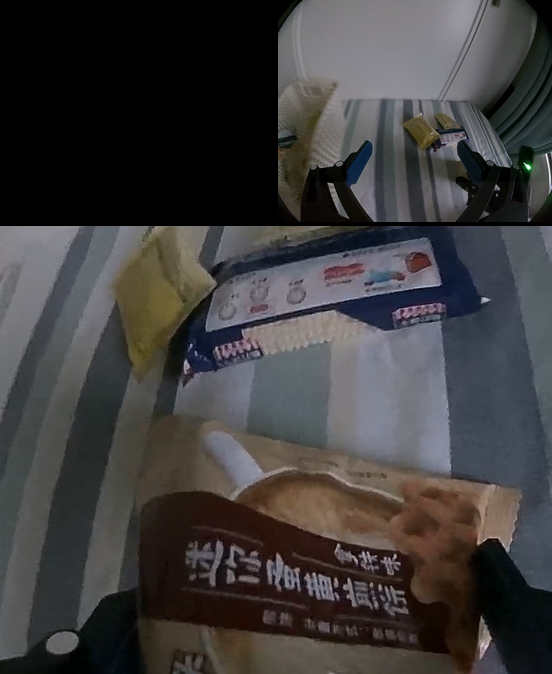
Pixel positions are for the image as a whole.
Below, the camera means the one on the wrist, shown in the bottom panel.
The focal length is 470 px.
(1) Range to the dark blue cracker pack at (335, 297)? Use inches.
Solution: Around 5.9in.
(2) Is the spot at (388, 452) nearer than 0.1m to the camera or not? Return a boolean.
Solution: False
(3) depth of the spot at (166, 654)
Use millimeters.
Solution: 87mm or so.
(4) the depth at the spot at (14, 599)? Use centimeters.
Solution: The spot at (14, 599) sits about 16.6cm away.
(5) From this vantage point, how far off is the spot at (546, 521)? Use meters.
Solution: Estimated at 0.112m.
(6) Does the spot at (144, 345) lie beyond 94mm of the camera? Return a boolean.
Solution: True
